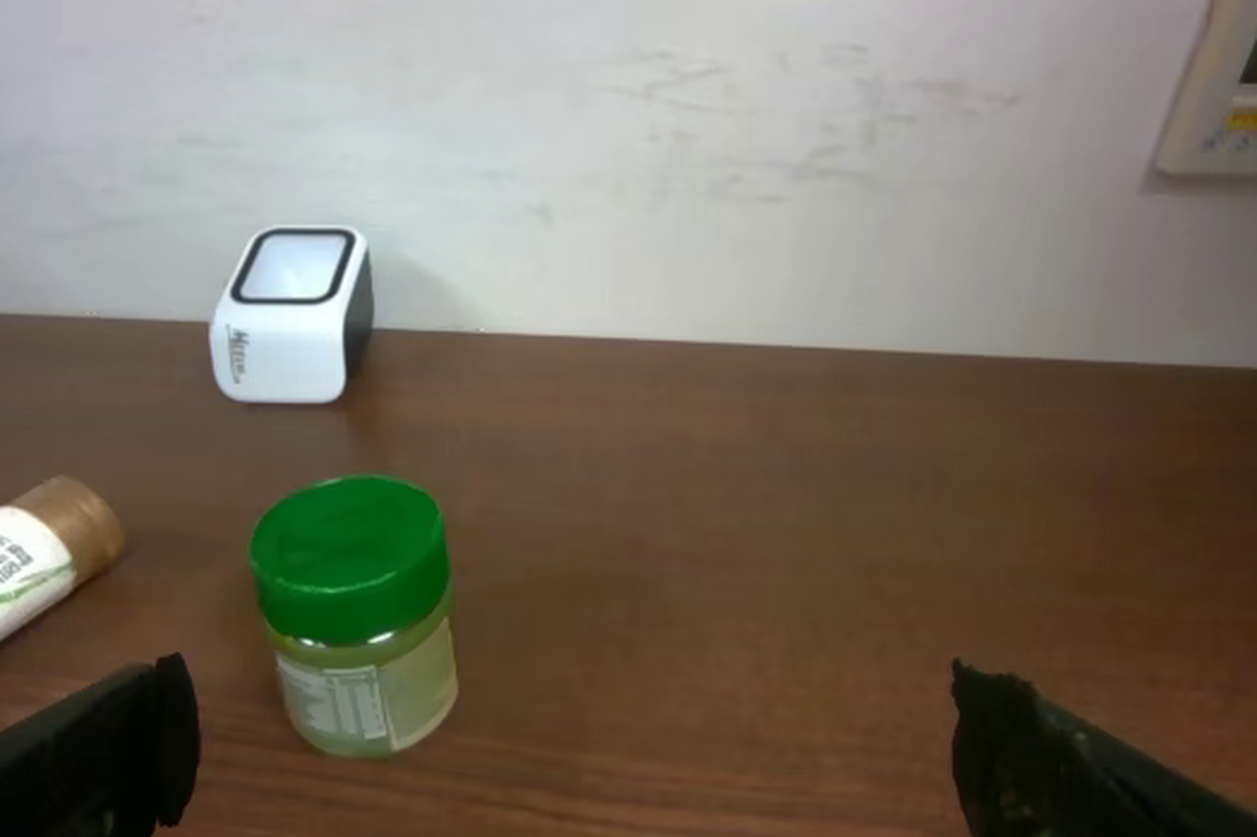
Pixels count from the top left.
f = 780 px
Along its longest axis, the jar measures 99 millimetres.
